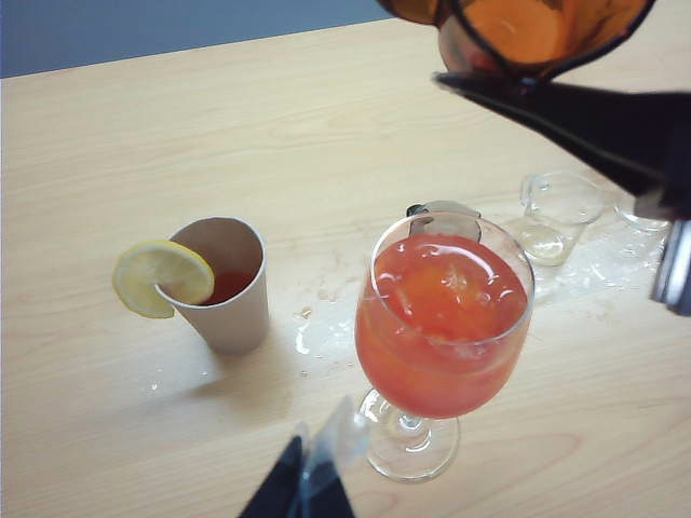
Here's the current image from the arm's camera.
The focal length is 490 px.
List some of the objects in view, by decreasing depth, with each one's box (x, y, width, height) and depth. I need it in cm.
- paper cup: [158, 217, 111, 137], 34.2 cm
- lemon slice: [112, 240, 102, 78], 32.4 cm
- wine glass: [355, 212, 179, 269], 20.7 cm

